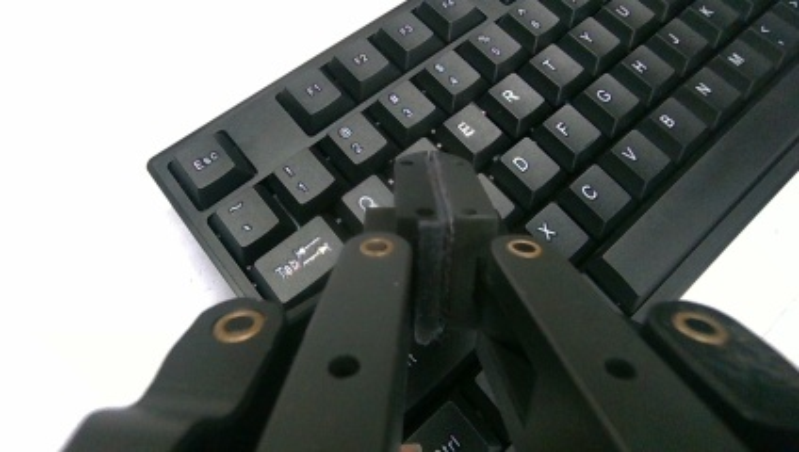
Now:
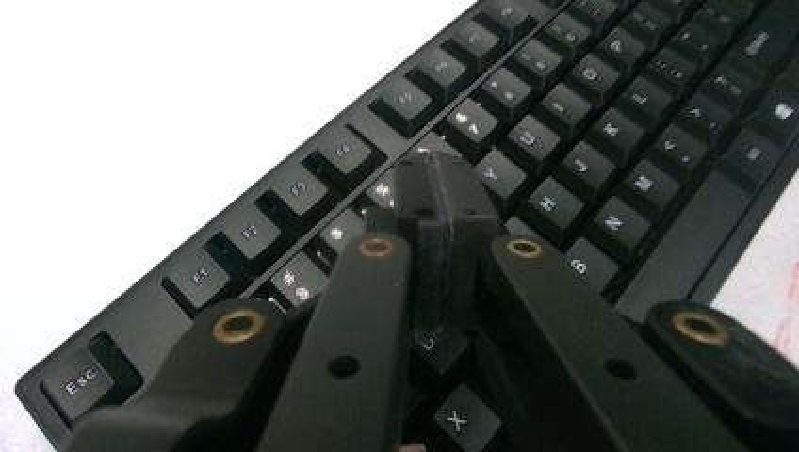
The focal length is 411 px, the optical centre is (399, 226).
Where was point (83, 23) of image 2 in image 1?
out of view
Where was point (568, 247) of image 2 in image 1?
[656, 107]
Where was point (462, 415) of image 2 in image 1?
[553, 226]
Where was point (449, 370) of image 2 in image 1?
[542, 188]
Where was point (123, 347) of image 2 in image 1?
[241, 142]
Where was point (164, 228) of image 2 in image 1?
[269, 73]
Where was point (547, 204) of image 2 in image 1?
[640, 66]
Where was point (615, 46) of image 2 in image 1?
out of view
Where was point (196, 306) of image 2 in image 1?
[311, 112]
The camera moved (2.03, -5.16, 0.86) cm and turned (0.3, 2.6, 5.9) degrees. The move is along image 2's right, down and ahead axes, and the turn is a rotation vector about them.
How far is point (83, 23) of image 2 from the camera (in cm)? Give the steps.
Same point in image 1: out of view, so can't triangulate
Depth ≈ 17.6 cm
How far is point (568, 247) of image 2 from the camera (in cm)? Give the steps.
Same point in image 1: (656, 107)
Lens distortion: small
Without the rotation = (656, 107) rotated by (-0.3, -2.6, -5.9) degrees = (617, 88)
Shift in y = 88 - 247 = -159 px
Pixels from centre = 88 - 226 = -138 px
Depth = (focal length × move down - pixels from centre × move ahead) / shift = (411 × (-5.16) - (-138) × 0.86) / (-159) = (-2120.76 - (-118.68)) / (-159) = -2002.08 / (-159) = 12.6 cm
